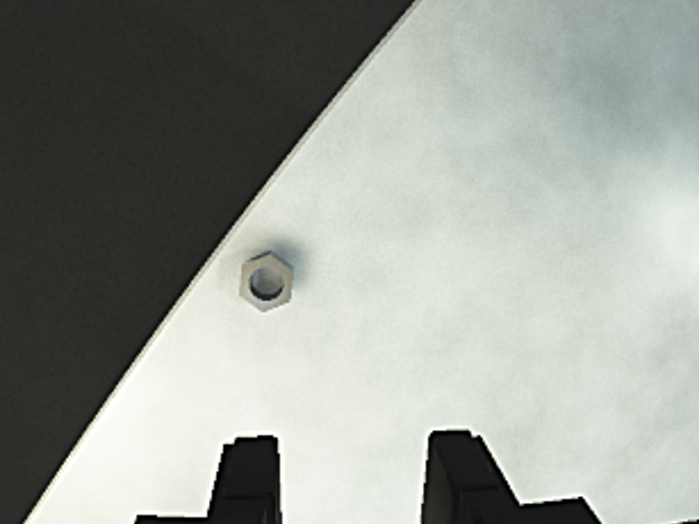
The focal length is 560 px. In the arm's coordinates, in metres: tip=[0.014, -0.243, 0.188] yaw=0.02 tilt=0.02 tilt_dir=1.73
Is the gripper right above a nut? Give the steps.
Nut: at (260, 297)
Spot straight below the gripper: (329, 330)
Offset right in the image ≈ -0.027 m
Offset up in the image ≈ 0.016 m
Image right, in the arm's axes = (cos(yaw), sin(yaw)) = (cos(0.02), sin(0.02)) = (1.000, 0.020)
Image up, in the arm's axes = (-sin(yaw), cos(yaw)) = (-0.020, 1.000)
Move = offset right × image right + offset up × image up = -0.027 × (1.000, 0.020) + 0.016 × (-0.020, 1.000) = (-0.027, 0.015) m
Goal = tip + move = (0.014, -0.243) + (-0.027, 0.015) = (-0.013, -0.228) m
Length of the move = √((-0.027)² + 0.015²) = 0.031 m
Lined up (within 0.02 m)? 0.031 ≥ 0.02, so no
